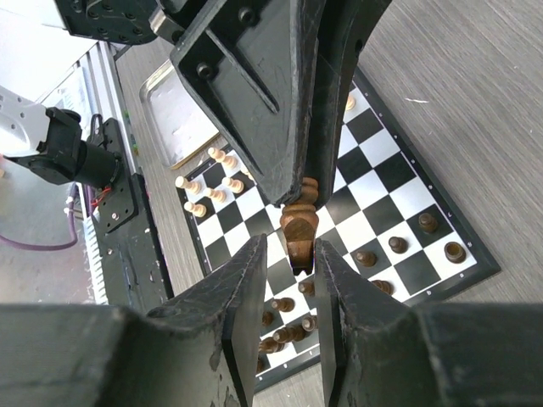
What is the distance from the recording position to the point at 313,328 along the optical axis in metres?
0.355

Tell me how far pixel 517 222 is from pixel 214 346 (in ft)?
1.095

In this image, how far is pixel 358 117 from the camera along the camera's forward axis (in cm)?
39.5

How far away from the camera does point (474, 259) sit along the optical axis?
0.303 meters

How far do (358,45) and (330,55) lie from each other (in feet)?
0.070

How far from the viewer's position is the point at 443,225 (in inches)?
12.73

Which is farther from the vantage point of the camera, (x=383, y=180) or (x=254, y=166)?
(x=383, y=180)

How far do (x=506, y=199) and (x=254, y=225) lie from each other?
0.258 metres

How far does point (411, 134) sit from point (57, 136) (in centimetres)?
44.1

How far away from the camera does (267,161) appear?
0.148 meters

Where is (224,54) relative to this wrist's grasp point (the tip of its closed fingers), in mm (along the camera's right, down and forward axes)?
(-28, -84, 17)

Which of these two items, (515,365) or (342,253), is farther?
(342,253)

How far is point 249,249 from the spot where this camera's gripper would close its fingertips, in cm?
2.5

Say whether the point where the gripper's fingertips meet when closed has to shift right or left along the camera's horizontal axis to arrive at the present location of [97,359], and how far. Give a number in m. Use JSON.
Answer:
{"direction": "left", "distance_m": 0.022}

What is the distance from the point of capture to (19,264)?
0.677 m

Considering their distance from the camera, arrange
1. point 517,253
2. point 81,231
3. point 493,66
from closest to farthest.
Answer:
point 517,253, point 493,66, point 81,231

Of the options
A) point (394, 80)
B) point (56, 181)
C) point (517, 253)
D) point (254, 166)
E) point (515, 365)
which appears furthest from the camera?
point (56, 181)

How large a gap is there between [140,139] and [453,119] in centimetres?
46.3

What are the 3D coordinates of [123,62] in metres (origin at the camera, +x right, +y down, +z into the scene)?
(-0.270, -0.258, 0.687)

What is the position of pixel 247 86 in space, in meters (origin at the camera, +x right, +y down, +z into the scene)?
(-0.010, -0.050, 0.158)

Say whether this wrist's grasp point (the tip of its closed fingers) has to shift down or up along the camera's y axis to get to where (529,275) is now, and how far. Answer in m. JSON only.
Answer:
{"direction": "down", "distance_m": 0.044}

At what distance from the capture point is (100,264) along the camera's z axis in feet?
1.855

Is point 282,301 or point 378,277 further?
point 282,301

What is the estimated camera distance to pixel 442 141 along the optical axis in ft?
1.177

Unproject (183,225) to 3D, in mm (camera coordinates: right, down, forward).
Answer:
(-118, 30, 506)

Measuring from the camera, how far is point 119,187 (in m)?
0.581

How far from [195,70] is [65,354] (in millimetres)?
154
